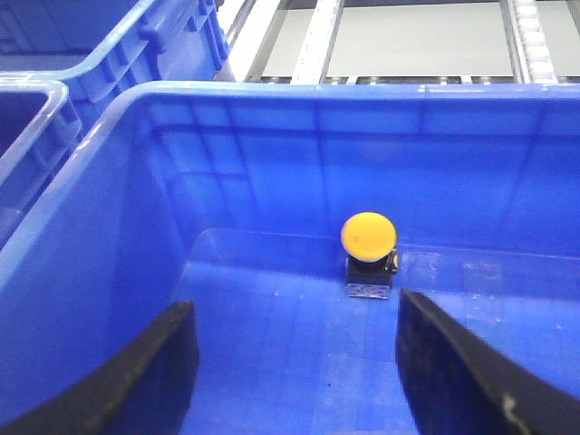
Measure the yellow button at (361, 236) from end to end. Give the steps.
Actual size ≈ 3.7 cm
Edge pixels: (342, 236), (396, 236)
Size in the image = 396 - 342 = 54 px
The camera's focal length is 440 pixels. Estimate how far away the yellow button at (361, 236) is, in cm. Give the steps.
Depth = focal length × actual size / size in the image = 440 × 3.7 / 54 = 30.1 cm
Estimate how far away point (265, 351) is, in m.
0.334
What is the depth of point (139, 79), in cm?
41.8
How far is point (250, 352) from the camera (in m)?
0.335
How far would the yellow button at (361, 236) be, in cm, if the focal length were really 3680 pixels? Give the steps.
Depth = focal length × actual size / size in the image = 3680 × 3.7 / 54 = 252.1 cm
